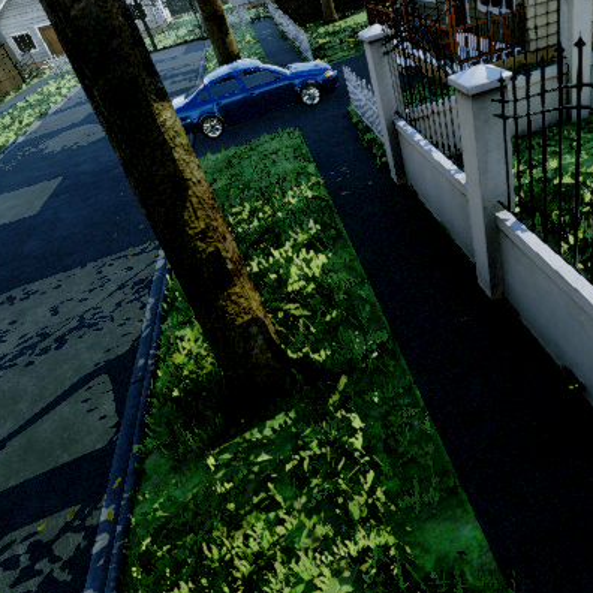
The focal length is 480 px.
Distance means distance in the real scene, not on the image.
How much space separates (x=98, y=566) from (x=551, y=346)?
433cm

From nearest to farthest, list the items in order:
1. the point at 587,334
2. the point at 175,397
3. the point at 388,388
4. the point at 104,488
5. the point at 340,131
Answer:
1. the point at 587,334
2. the point at 388,388
3. the point at 104,488
4. the point at 175,397
5. the point at 340,131

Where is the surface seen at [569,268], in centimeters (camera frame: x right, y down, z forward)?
(219, -22, 356)

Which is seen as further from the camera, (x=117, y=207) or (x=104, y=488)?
(x=117, y=207)

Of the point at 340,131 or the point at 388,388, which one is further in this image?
the point at 340,131

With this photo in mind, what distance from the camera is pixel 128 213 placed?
1043 centimetres

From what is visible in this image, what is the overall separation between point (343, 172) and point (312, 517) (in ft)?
20.4

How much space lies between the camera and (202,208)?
402 cm

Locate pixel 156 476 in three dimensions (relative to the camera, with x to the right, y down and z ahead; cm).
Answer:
(-127, 165, 507)

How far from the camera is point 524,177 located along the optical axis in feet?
21.9

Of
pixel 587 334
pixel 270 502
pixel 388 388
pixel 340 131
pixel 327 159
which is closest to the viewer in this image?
pixel 587 334

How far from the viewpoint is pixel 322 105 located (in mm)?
12371

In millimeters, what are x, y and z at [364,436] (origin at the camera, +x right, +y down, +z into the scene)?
(643, 1228, 4480)

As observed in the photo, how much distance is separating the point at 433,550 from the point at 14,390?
556 centimetres

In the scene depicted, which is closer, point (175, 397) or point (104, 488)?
point (104, 488)

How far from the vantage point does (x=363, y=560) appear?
12.3ft

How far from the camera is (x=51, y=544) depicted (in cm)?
491

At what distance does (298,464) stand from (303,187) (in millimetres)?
5328

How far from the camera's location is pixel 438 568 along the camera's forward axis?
3503 millimetres

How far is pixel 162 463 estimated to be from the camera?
5.17 metres

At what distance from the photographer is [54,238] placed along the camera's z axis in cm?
1042

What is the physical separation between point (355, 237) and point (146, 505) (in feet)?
13.3

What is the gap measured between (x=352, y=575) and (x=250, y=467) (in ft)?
4.43
